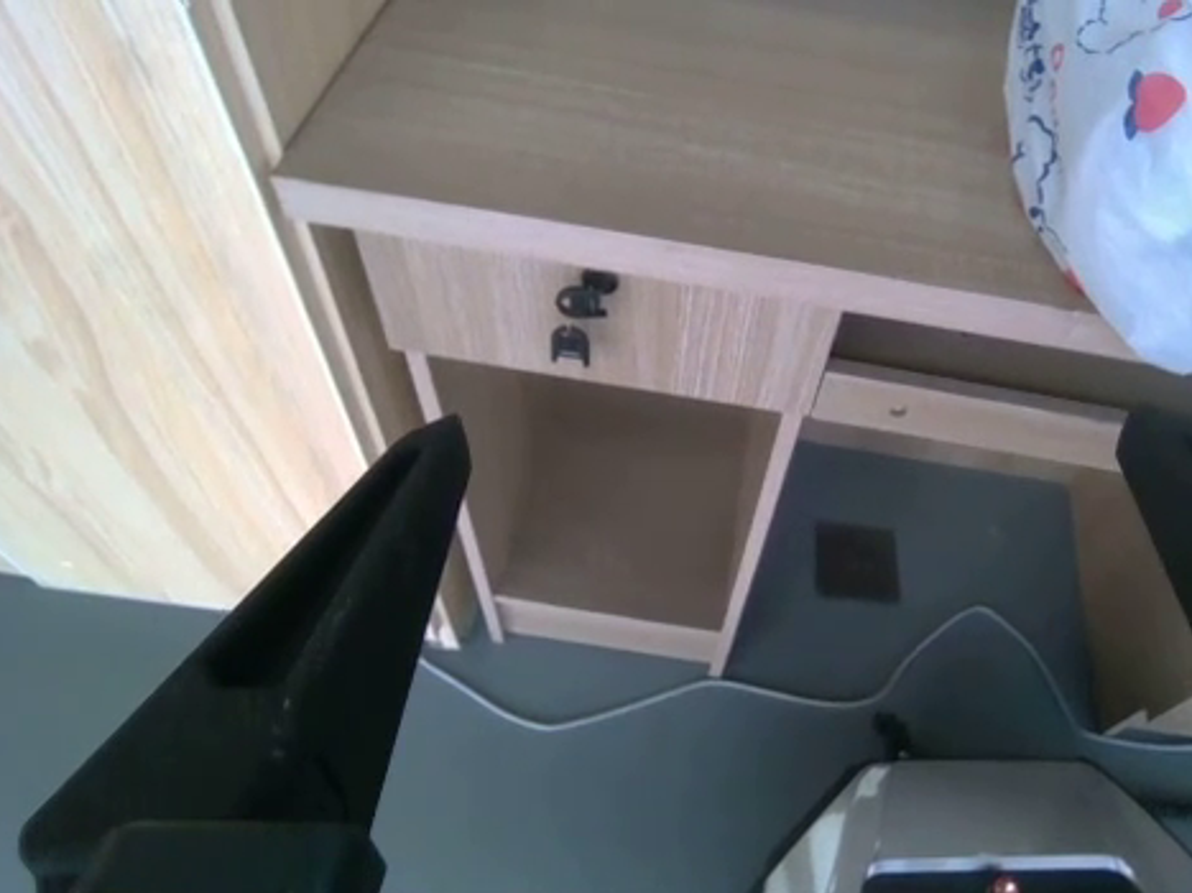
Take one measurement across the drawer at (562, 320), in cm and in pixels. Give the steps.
Physical size ~ 28.6 cm
Edges: (373, 290), (824, 363)
Size in the image = sqrt((824 - 373)**2 + (363 - 290)**2) = 457 px
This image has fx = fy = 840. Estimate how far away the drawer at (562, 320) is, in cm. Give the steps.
Depth = focal length * physical size / size in the image = 840 * 28.6 / 457 = 52.6 cm
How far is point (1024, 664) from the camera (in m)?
1.074
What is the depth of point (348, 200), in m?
0.450
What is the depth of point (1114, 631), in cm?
103.5
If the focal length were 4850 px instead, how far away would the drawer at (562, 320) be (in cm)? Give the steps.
Depth = focal length * physical size / size in the image = 4850 * 28.6 / 457 = 303.5 cm
